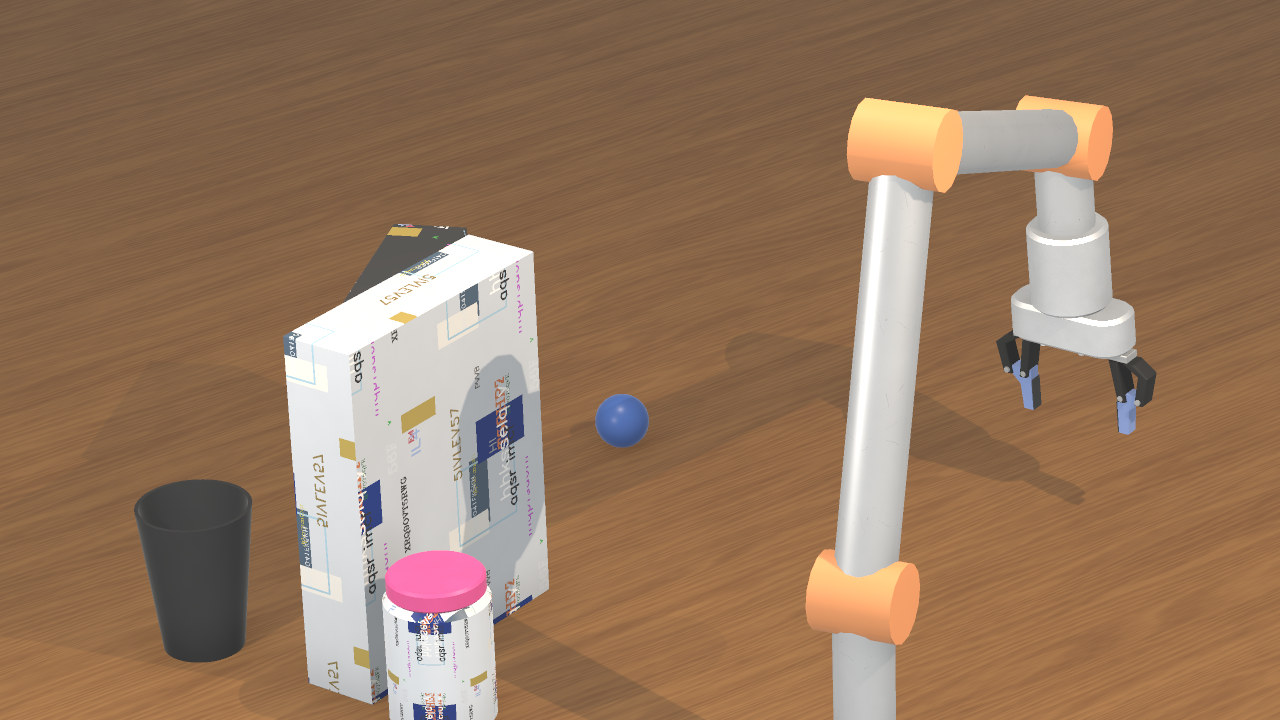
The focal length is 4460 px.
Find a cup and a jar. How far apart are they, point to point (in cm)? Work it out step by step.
Cup: pixel (198, 565), depth ≈ 320.7 cm
Jar: pixel (439, 638), depth ≈ 309.1 cm
Gap in the image plane ≈ 18.4 cm
Depth gap = 320.7 − 309.1 = 11.6 cm
Total distance = √(gap in the image plane² + depth gap²) = √(18.4² + 11.6²) = 21.8 cm
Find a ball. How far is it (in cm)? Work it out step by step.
Location: (622, 420)
Opposite edges: (595, 421), (648, 421)
Size in the image = 648 − 595 = 53 px
Physical size ≈ 4.2 cm
Distance from the camera = focal length × physical size ÷ size in the image = 4460 × 4.2 ÷ 53 = 353.4 cm
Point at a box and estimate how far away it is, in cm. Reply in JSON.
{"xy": [415, 447], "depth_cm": 315.7}
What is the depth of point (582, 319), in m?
3.78
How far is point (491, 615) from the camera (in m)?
3.12
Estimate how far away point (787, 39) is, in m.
4.37
